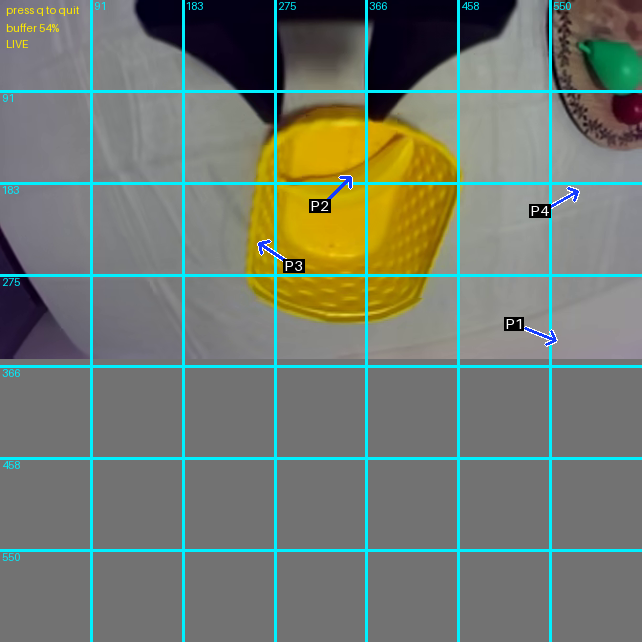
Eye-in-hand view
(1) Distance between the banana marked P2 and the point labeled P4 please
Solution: ~33.0 cm
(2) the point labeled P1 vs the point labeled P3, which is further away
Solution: the point labeled P1
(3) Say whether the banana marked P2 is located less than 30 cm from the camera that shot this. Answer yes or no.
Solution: no
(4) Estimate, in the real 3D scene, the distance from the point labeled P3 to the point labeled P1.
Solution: ~59.0 cm
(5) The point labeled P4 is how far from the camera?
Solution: ~42.0 cm
